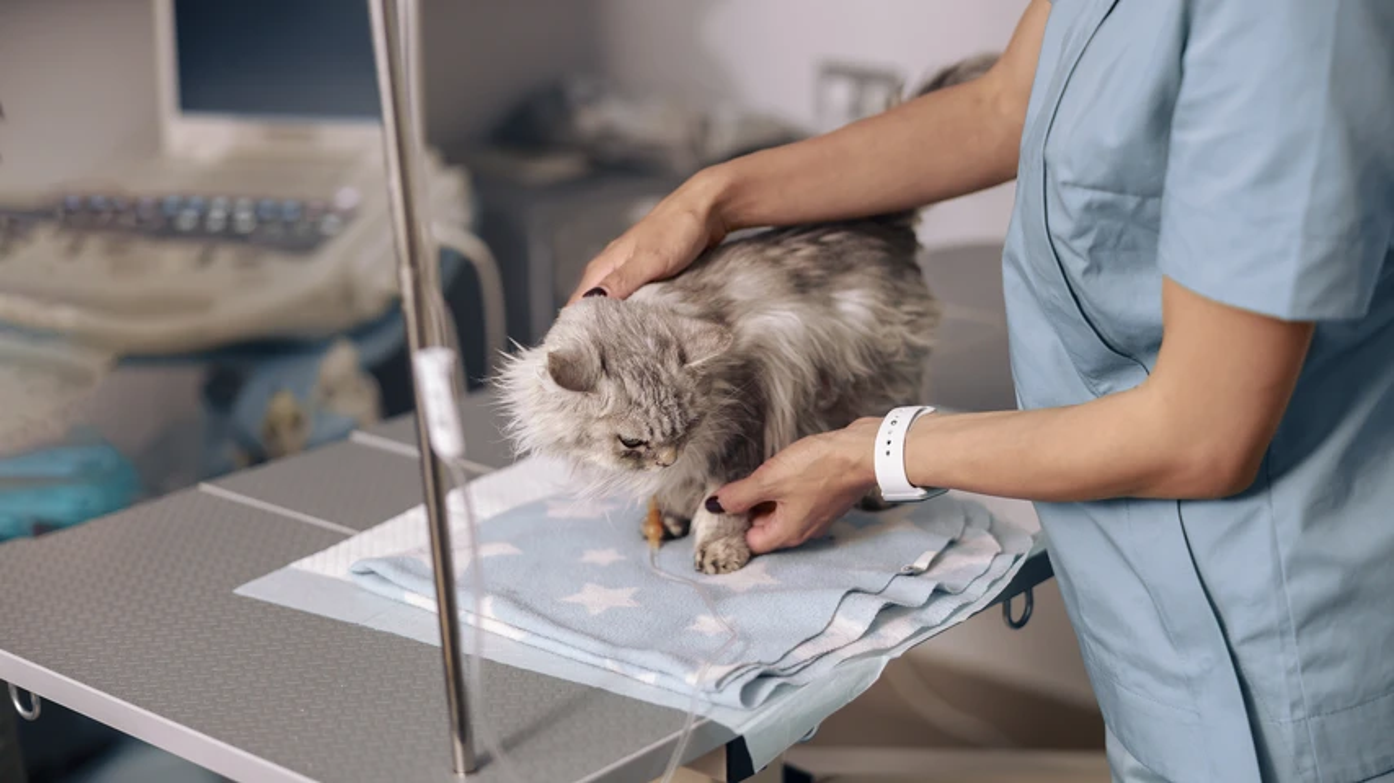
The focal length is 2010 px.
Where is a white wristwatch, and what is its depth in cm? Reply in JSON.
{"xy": [898, 455], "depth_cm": 117.8}
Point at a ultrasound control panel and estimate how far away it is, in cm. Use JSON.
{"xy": [193, 219], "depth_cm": 206.5}
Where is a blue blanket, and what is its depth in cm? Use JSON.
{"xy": [725, 614], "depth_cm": 122.4}
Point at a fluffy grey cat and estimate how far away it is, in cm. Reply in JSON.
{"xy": [727, 364], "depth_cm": 129.7}
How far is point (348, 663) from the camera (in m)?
1.20
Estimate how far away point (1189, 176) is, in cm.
102.3
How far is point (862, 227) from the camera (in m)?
1.40
